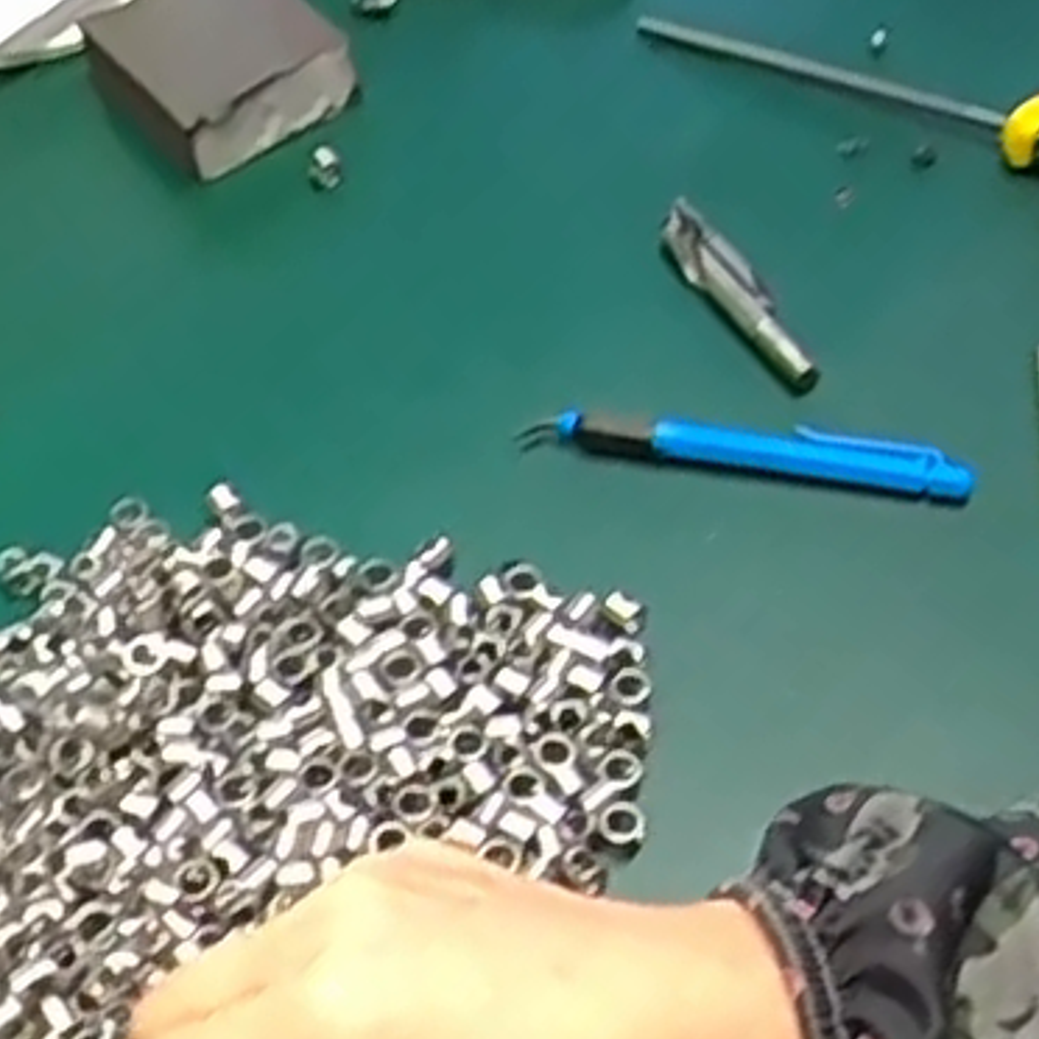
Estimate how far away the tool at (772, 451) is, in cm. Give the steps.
Opposite edges: (527, 425), (974, 487)
Real size across the line of sight ~ 12.9 cm
Size in pixels = sqrt((974 - 527)**2 + (487 - 425)**2) = 451 px
Focal length ~ 1630 px
Distance = focal length * real size / size in pixels = 1630 * 12.9 / 451 = 46.6 cm
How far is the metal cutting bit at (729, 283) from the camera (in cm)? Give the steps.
Opposite edges: (664, 219), (819, 375)
Real size across the line of sight ~ 6.8 cm
Size in pixels = sqrt((819 - 664)**2 + (375 - 219)**2) = 220 px
Distance = focal length * real size / size in pixels = 1630 * 6.8 / 220 = 50.4 cm
